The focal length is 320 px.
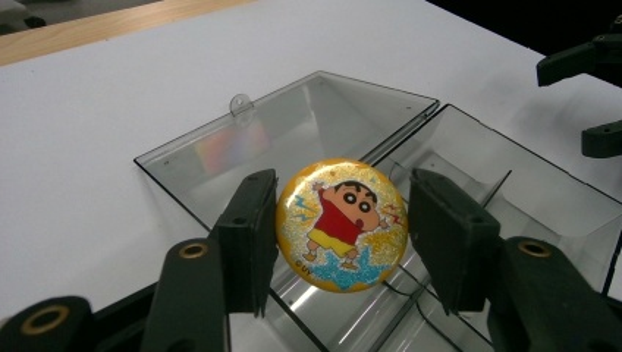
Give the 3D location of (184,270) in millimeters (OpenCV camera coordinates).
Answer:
(-25, 18, 61)

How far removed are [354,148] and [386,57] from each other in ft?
0.495

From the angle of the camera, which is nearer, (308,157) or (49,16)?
(308,157)

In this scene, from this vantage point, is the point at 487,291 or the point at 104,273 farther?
the point at 104,273

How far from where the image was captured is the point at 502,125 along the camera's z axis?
29.3 centimetres

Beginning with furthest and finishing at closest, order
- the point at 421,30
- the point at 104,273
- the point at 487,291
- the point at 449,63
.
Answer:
the point at 421,30, the point at 449,63, the point at 104,273, the point at 487,291

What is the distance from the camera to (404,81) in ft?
1.052

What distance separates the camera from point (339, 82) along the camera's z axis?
1.001 feet

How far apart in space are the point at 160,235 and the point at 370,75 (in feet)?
0.792

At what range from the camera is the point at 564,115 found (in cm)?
31.5

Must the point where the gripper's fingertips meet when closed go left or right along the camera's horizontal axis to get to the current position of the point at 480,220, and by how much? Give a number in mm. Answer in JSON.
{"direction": "right", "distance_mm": 27}

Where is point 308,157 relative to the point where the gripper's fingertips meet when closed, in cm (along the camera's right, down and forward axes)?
(-1.2, -2.1, 12.5)

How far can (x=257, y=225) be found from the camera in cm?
7.3

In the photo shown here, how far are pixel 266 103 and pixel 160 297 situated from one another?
23.5 cm

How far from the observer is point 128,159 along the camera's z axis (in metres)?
0.219

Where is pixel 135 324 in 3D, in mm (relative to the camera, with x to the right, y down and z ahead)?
(-35, 29, 62)

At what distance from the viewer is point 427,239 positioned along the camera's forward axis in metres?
0.082

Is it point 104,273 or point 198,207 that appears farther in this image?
point 198,207

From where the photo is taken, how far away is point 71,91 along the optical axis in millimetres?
254

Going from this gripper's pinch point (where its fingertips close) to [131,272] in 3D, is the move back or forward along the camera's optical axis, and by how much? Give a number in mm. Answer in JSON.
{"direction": "forward", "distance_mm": 58}

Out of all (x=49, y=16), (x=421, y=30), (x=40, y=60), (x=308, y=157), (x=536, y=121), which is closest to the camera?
(x=308, y=157)

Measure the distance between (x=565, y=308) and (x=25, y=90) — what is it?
13.49 inches

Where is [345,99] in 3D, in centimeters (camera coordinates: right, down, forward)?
(3.1, -7.0, 29.1)

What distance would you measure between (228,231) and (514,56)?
43.9 centimetres

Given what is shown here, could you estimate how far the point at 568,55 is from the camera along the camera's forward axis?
26.4cm

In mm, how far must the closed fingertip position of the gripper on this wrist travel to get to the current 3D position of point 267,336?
92

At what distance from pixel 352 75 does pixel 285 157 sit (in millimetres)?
132
